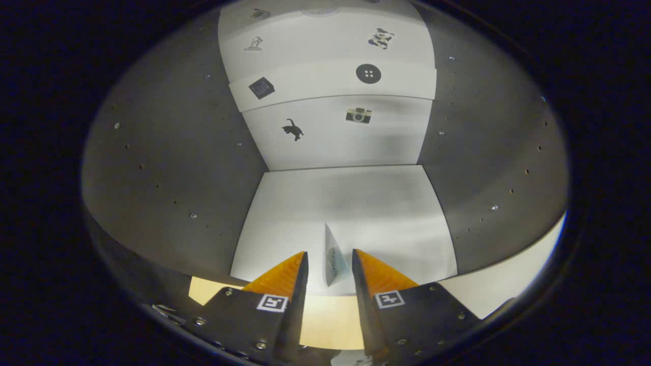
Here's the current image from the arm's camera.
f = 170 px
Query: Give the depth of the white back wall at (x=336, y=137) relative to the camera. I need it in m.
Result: It's about 0.292 m away.
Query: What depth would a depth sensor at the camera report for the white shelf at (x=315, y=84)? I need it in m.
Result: The depth is 0.212 m.
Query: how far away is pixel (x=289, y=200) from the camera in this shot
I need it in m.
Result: Looks like 0.287 m.
